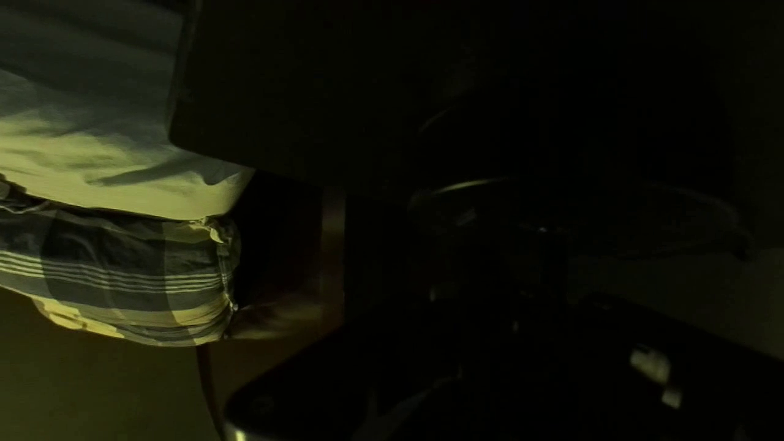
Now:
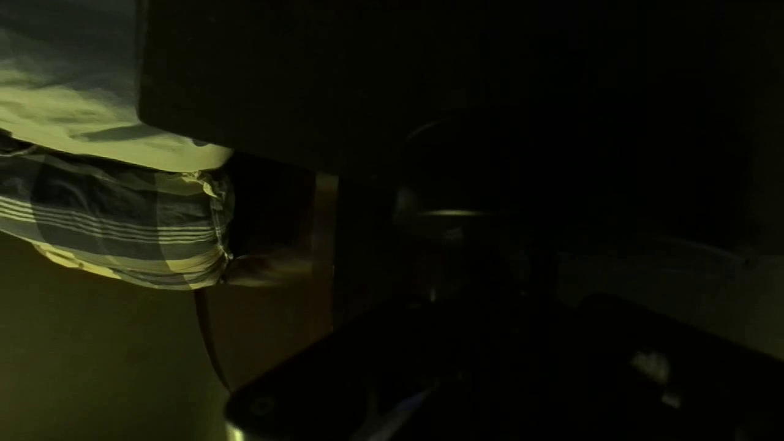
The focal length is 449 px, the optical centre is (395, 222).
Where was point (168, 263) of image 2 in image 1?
[173, 314]
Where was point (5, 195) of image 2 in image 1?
[15, 251]
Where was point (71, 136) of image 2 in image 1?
[87, 181]
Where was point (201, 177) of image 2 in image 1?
[208, 224]
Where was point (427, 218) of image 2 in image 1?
[442, 195]
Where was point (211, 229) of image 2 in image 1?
[217, 276]
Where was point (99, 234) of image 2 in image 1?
[107, 286]
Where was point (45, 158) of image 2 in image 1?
[56, 213]
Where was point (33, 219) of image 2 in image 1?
[42, 274]
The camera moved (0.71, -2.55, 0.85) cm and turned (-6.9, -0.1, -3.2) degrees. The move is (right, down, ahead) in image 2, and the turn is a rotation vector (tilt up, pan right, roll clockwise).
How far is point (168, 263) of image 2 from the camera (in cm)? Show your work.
Match in image 1: (173, 314)
Lens distortion: small
Corrected for the turn = (173, 314) rotated by (6.9, 0.1, 3.2) degrees = (174, 247)
Parallax in y = 247 - 263 = -16 px
Pixels from centre = 247 - 222 = 25 px
Depth = (focal length × move down - pixels from centre × move ahead) / parallax = (449 × (-2.55) - 25 × 0.85) / (-16) = (-1144.95 - 21.25) / (-16) = -1166.2 / (-16) = 72.9 cm
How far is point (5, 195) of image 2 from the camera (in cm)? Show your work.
Match in image 1: (15, 251)
Lens distortion: small
Corrected for the turn = (15, 251) rotated by (6.9, 0.1, 3.2) degrees = (16, 176)
Parallax in y = 176 - 195 = -19 px
Pixels from centre = 176 - 222 = -46 px
Depth = (focal length × move down - pixels from centre × move ahead) / parallax = (449 × (-2.55) - (-46) × 0.85) / (-19) = (-1144.95 - (-39.1)) / (-19) = -1105.85 / (-19) = 58.2 cm
